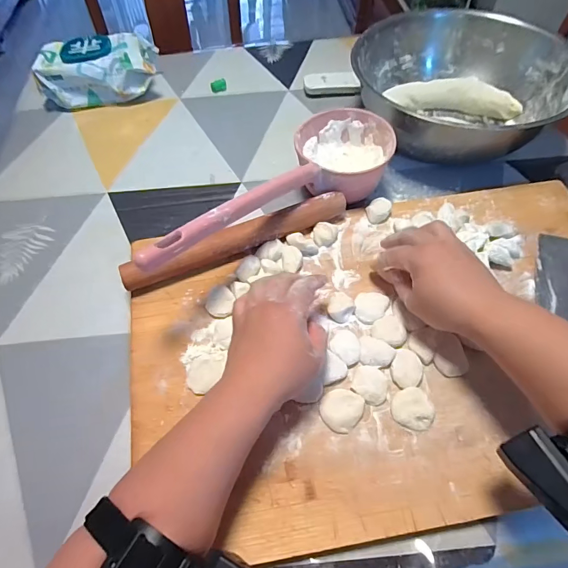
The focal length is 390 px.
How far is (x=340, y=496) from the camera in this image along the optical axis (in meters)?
0.324

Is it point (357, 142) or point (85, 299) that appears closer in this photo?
point (85, 299)

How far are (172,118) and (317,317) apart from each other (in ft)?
1.464

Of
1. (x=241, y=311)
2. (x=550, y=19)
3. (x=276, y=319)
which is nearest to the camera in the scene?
(x=276, y=319)

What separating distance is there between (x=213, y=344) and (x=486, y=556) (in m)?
0.301

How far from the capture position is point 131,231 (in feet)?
1.672

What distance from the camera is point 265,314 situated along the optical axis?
1.087 ft

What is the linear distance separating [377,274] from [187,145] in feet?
1.203

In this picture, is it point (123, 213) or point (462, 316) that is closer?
point (462, 316)

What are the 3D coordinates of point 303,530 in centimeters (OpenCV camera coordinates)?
(1.5, 20.0, 30.9)

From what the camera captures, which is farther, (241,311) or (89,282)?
(89,282)

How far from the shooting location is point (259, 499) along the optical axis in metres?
0.319

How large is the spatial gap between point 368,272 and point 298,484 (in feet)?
0.782

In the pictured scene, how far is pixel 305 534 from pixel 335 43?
0.829 m

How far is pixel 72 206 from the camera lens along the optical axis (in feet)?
1.773

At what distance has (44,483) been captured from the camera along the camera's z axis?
13.50 inches

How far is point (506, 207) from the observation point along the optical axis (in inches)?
20.41

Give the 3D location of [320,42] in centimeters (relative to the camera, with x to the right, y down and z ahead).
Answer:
(7.0, -47.1, 80.3)

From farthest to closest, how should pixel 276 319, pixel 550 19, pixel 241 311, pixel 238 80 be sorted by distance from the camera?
pixel 550 19, pixel 238 80, pixel 241 311, pixel 276 319

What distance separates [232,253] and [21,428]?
0.891 feet

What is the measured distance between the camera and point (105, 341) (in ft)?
1.394

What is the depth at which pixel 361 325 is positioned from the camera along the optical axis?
414 millimetres

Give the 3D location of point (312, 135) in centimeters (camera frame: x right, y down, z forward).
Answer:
(3.7, -19.7, 54.0)
